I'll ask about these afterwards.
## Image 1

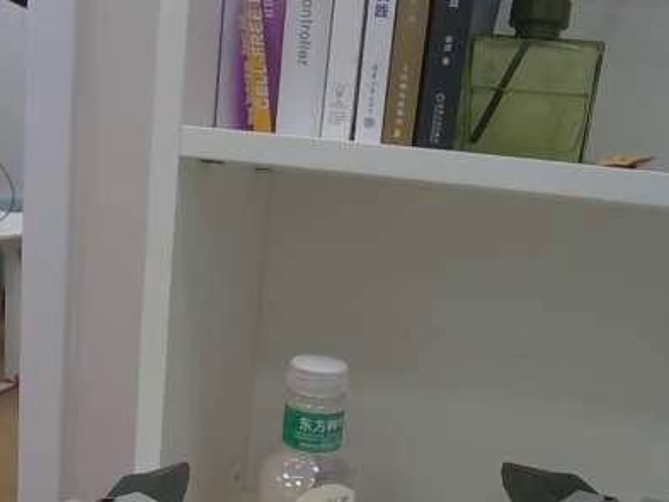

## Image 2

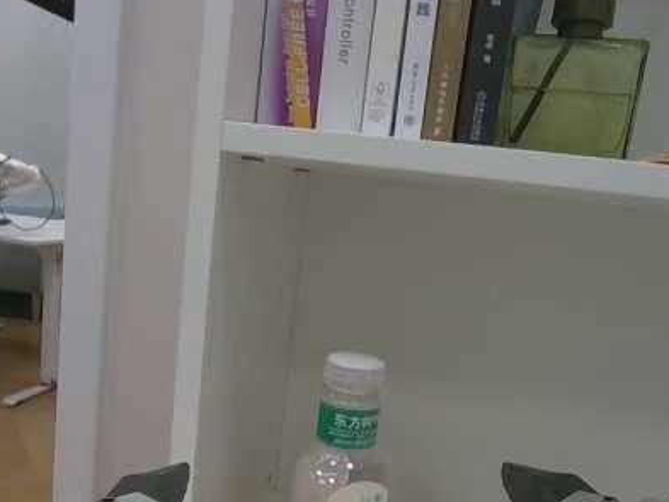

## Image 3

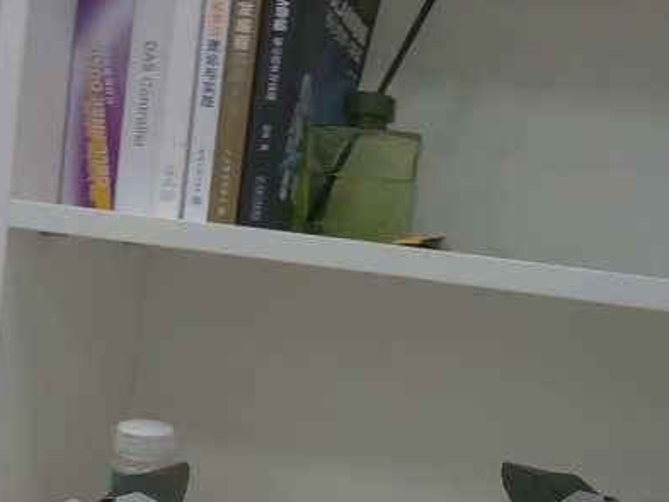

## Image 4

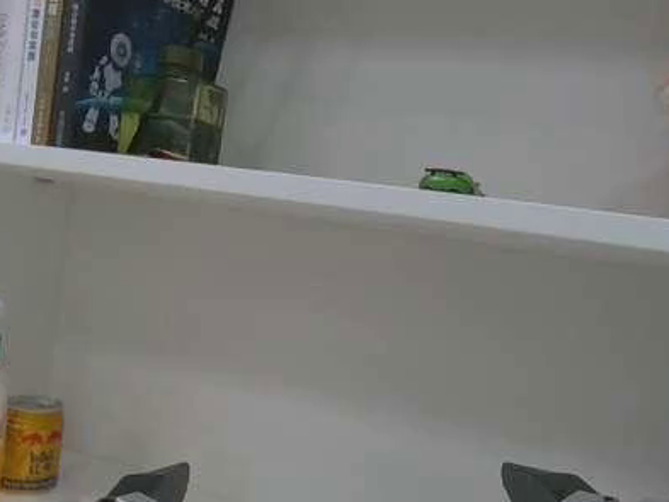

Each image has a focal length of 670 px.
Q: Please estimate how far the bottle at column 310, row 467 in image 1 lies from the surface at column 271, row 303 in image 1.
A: 9.7 in
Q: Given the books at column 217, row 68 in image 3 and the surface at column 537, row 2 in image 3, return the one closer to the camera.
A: the books at column 217, row 68 in image 3
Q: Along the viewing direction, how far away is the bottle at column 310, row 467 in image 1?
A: 16.7 in
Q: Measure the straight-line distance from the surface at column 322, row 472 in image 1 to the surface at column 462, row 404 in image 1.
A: 9.6 in
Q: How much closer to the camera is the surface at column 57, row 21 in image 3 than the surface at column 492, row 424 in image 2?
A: 6.5 in
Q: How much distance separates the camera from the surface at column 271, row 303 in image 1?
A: 25.6 in
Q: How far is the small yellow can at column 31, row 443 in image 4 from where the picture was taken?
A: 25.6 in
